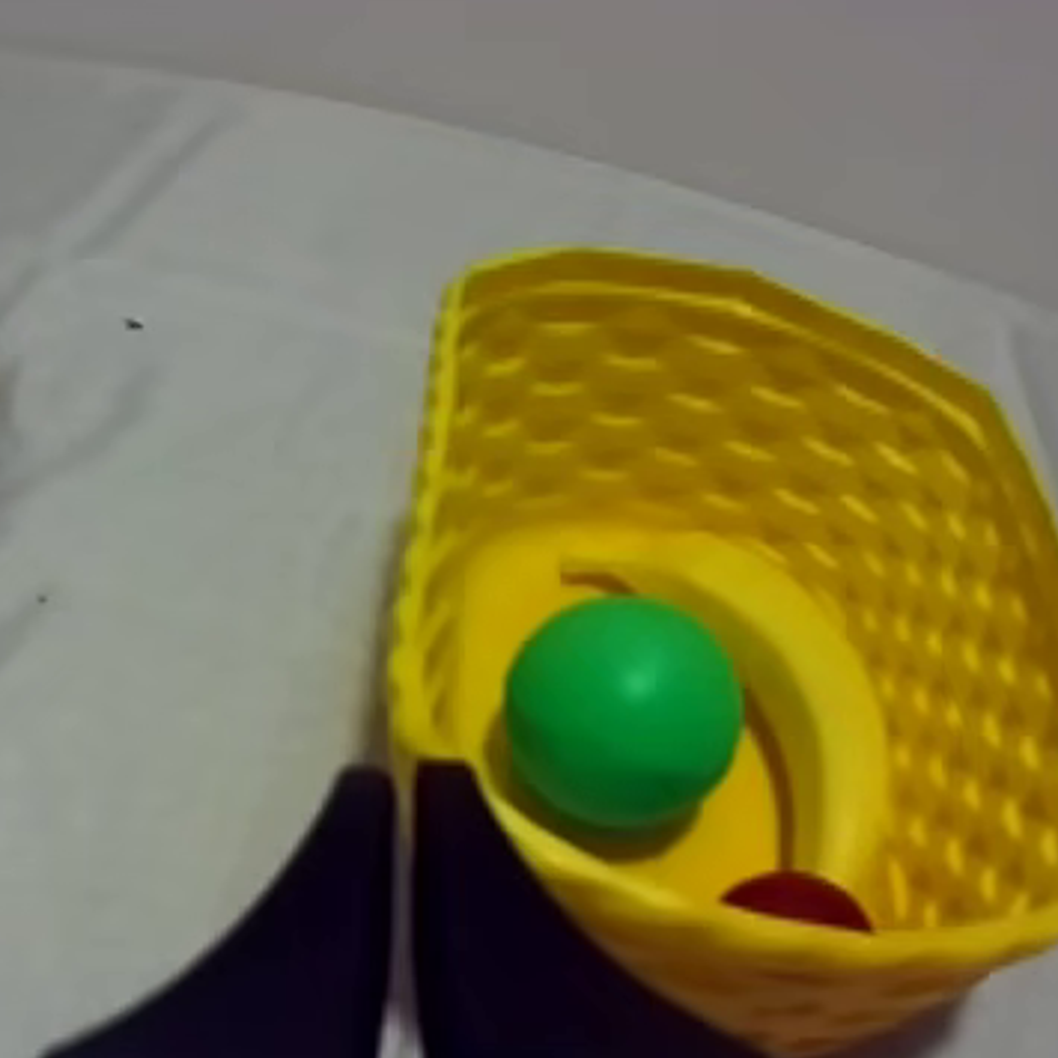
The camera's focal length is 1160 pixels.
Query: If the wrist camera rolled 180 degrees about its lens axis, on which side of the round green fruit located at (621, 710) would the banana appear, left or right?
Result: left
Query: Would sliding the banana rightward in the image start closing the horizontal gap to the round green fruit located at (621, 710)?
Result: no
